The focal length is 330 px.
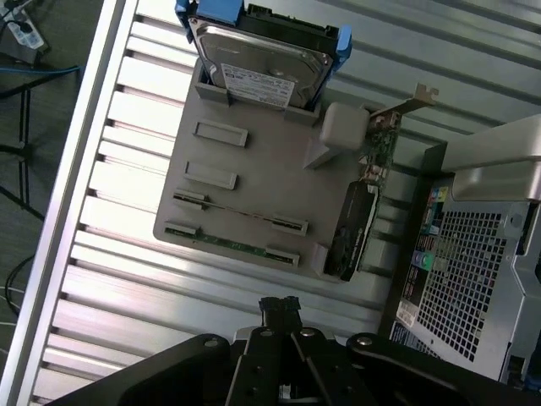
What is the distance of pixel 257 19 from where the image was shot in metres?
0.215

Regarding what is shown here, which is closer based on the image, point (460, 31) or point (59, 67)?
point (460, 31)

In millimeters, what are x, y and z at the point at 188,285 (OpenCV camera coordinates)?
(-91, 87, 372)

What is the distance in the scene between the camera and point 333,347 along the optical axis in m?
0.097

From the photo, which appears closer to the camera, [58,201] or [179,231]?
[179,231]

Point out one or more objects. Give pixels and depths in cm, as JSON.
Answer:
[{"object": "blue-railed hard drive", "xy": [266, 64], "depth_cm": 24.6}, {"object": "gpu", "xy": [230, 245], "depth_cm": 34.7}]

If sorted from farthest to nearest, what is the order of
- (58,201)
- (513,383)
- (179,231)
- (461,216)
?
(58,201) > (179,231) > (461,216) > (513,383)

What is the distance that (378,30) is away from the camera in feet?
1.235

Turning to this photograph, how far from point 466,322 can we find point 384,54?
0.291 m

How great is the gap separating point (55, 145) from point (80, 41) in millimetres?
387

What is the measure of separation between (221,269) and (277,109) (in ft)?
0.607

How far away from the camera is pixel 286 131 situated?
36.3cm

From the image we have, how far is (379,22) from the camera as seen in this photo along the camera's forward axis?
1.236 ft

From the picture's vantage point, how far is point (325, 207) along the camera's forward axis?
36.4 centimetres

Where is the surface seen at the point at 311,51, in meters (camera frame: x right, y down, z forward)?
(0.028, -0.103, 0.219)

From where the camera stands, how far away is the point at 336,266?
31.4 centimetres

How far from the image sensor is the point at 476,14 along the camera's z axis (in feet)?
1.253

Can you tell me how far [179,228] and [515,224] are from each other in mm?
283
